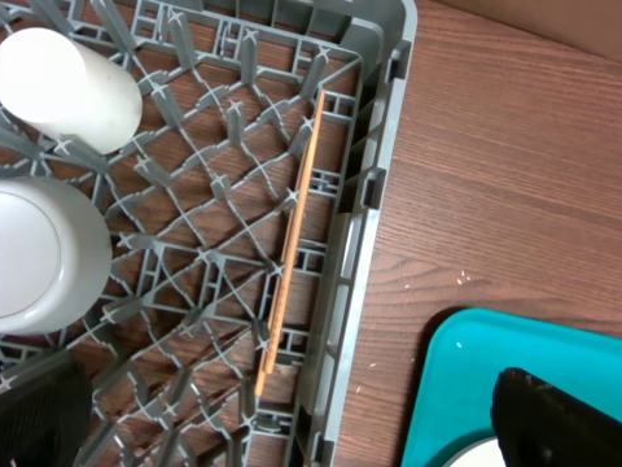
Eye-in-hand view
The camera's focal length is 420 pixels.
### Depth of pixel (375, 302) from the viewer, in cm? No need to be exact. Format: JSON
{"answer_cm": 40}

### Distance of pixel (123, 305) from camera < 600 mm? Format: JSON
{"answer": true}

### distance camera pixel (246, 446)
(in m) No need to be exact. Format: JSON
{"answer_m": 0.36}

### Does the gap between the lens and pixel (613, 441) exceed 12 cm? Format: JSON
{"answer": false}

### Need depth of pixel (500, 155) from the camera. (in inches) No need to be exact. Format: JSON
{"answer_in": 17}

